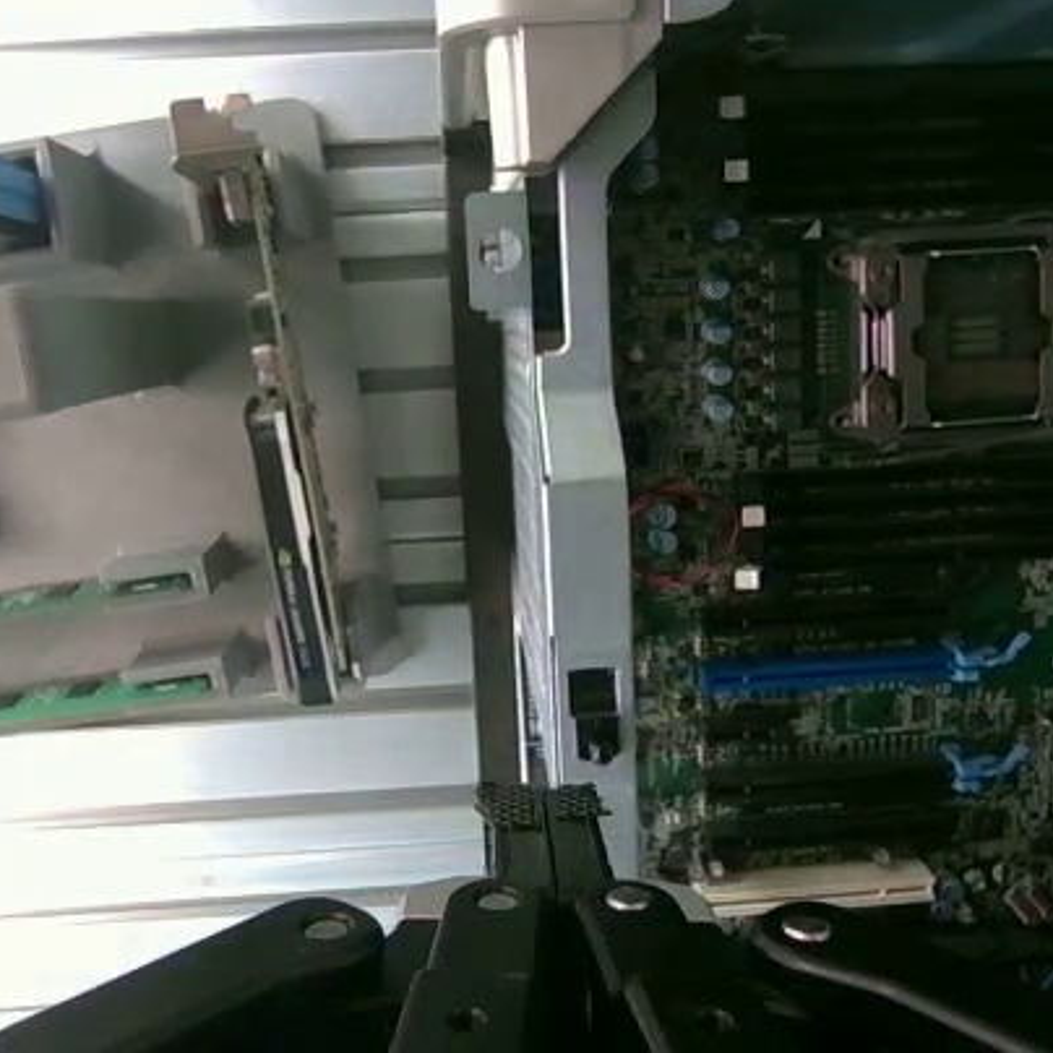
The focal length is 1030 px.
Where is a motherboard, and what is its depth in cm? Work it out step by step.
Pixel: (970, 334)
Edges: (968, 69), (968, 921)
Apparent span = 921 - 69 = 852 px
Real span: about 30.3 cm
Depth = focal length * real span / apparent span = 1030 * 30.3 / 852 = 36.6 cm
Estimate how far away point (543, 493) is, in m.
0.207
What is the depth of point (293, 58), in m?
0.353
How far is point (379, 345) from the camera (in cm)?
36.4
